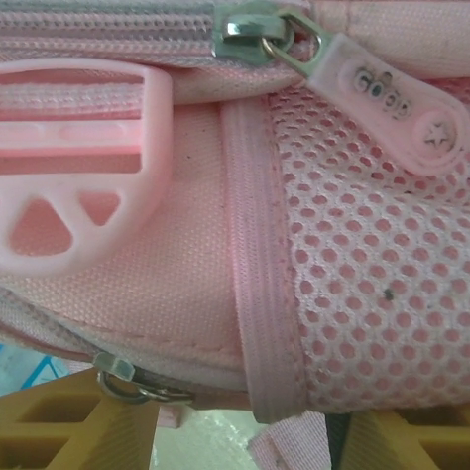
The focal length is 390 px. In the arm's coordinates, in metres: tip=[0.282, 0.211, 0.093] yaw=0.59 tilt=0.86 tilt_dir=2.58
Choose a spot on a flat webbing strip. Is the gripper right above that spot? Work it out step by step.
Flat webbing strip: pixel (264, 273)
Where the gripper would land: (244, 370)
Offset right in the image ≈ 0.018 m
Offset up in the image ≈ 0.017 m
Image right, in the arm's axes = (cos(yaw), sin(yaw)) = (cos(0.59), sin(0.59)) = (0.831, 0.556)
Image up, in the arm's axes = (-sin(yaw), cos(yaw)) = (-0.556, 0.831)
Move = offset right * image right + offset up * image up = 0.018 * (0.831, 0.556) + 0.017 * (-0.556, 0.831) = (0.006, 0.024) m
Target = tip + move = (0.282, 0.211) + (0.006, 0.024) = (0.288, 0.235) m
Length of the move = sqrt(0.006^2 + 0.024^2) = 0.025 m
Lined up (within 0.02 m)? 0.025 >= 0.02, so no
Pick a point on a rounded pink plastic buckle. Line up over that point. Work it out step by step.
Rounded pink plastic buckle: pixel (47, 163)
Where the gripper would land: (244, 370)
Offset right in the image ≈ -0.011 m
Offset up in the image ≈ 0.034 m
Image right, in the arm's axes = (cos(yaw), sin(yaw)) = (cos(0.59), sin(0.59)) = (0.831, 0.556)
Image up, in the arm's axes = (-sin(yaw), cos(yaw)) = (-0.556, 0.831)
Move = offset right * image right + offset up * image up = -0.011 * (0.831, 0.556) + 0.034 * (-0.556, 0.831) = (-0.028, 0.022) m
Target = tip + move = (0.282, 0.211) + (-0.028, 0.022) = (0.254, 0.233) m
Length of the move = sqrt((-0.028)^2 + 0.022^2) = 0.036 m
Lined up to begin with (within 0.02 m)? 0.036 >= 0.02, so no
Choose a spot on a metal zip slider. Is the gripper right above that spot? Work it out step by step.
Metal zip slider: pixel (244, 29)
Where the gripper would land: (244, 370)
Offset right in the image ≈ 0.020 m
Offset up in the image ≈ 0.057 m
Image right, in the arm's axes = (cos(yaw), sin(yaw)) = (cos(0.59), sin(0.59)) = (0.831, 0.556)
Image up, in the arm's axes = (-sin(yaw), cos(yaw)) = (-0.556, 0.831)
Move = offset right * image right + offset up * image up = 0.020 * (0.831, 0.556) + 0.057 * (-0.556, 0.831) = (-0.015, 0.058) m
Target = tip + move = (0.282, 0.211) + (-0.015, 0.058) = (0.267, 0.269) m
Length of the move = sqrt((-0.015)^2 + 0.058^2) = 0.060 m
Lined up (within 0.02 m)? 0.060 >= 0.02, so no
